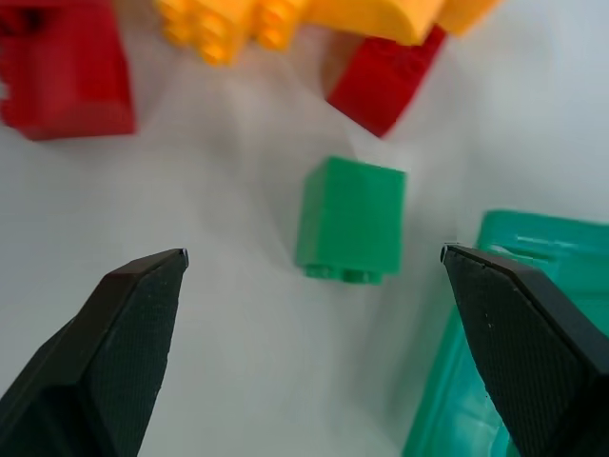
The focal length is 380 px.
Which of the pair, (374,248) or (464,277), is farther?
(374,248)

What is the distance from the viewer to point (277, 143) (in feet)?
0.511

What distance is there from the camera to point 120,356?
0.212 feet

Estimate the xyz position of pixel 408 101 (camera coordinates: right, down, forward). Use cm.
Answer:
(4.4, -5.1, 14.9)

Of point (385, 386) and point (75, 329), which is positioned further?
point (385, 386)

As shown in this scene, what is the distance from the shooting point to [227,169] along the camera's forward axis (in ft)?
0.495

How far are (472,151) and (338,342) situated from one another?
0.108 metres

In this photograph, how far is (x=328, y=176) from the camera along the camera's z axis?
13.4 centimetres

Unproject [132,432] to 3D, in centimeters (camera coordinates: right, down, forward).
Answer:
(-3.1, 3.8, 6.9)

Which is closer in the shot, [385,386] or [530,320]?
[530,320]

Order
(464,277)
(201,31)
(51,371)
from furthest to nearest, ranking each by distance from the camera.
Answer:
1. (201,31)
2. (464,277)
3. (51,371)

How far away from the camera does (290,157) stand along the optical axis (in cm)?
15.6

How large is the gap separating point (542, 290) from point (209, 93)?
133mm

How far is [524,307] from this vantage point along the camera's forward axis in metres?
0.069

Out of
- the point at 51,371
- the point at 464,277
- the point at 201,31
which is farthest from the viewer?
the point at 201,31

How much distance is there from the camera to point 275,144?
0.155 meters

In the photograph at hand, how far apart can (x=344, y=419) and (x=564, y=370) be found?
0.108 meters

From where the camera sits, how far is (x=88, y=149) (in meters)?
0.140

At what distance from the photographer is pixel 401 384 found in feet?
0.517

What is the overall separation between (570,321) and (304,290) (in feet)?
0.325

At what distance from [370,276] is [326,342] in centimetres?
3.3

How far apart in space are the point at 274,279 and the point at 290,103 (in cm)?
7.4

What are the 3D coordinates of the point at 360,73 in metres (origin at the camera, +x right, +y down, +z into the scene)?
(0.024, -0.061, 0.148)
